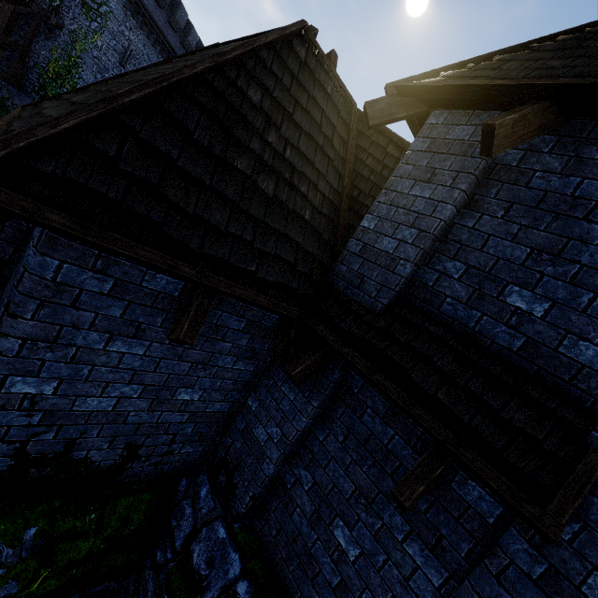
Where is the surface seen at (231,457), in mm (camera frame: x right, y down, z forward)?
(-949, 2218, 4188)

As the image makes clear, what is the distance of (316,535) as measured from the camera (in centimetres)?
334

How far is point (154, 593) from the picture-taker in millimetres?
3672

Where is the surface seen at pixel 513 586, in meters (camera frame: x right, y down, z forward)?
(1.53, 2.05, 2.14)

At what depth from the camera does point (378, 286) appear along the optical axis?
350 cm

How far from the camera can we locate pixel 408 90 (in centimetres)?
362

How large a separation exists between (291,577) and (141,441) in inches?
93.1

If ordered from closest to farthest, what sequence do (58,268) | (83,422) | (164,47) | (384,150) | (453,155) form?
(58,268) < (83,422) < (453,155) < (384,150) < (164,47)

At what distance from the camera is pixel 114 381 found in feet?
10.3

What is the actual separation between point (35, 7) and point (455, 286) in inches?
1276

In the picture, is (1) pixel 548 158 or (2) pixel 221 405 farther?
(2) pixel 221 405

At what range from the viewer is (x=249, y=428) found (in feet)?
13.6

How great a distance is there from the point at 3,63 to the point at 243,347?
106 ft

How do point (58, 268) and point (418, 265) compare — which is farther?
point (418, 265)

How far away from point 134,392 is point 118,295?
125 cm

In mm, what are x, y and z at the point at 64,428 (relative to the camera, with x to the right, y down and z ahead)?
(-2402, 1328, 3068)

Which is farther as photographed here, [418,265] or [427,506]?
[418,265]

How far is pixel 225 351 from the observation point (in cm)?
386

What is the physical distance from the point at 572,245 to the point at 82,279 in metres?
4.26

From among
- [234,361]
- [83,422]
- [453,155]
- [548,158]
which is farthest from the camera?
[234,361]

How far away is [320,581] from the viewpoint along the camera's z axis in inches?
125

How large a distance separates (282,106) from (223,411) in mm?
4139

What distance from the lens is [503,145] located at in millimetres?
2770
